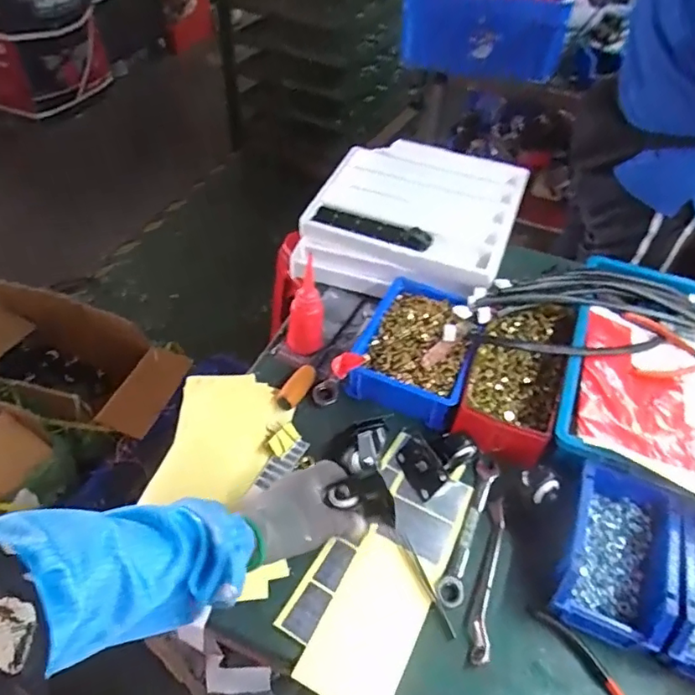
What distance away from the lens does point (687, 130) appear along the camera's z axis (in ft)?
3.151

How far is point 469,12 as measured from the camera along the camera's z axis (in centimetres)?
132.5

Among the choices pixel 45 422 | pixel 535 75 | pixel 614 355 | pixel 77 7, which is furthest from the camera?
pixel 77 7

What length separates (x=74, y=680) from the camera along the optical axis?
92.6 centimetres

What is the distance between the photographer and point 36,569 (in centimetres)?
32.7

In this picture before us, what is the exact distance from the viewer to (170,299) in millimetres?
1982

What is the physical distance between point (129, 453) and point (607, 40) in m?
1.650

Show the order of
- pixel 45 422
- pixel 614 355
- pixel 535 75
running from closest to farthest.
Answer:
pixel 614 355 < pixel 45 422 < pixel 535 75

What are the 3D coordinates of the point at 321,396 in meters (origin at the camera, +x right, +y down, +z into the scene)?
(-0.035, 0.065, 0.731)

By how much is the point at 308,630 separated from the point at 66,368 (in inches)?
55.72

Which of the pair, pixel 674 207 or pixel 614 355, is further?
pixel 674 207

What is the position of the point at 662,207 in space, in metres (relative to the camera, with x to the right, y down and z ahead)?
(0.582, -0.259, 1.007)

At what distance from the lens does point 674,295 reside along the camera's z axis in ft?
2.699

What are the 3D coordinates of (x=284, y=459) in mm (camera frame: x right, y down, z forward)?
(-77, 137, 663)

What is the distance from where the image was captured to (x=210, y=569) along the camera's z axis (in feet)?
1.406

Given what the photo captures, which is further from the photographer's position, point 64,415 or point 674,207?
point 64,415

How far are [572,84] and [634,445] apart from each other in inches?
49.99

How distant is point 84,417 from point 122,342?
1.076 feet

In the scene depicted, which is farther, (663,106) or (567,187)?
(567,187)

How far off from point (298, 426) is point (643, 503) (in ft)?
1.354

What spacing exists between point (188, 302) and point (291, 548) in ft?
5.230

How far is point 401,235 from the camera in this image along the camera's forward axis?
838 mm

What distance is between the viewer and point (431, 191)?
91.8cm
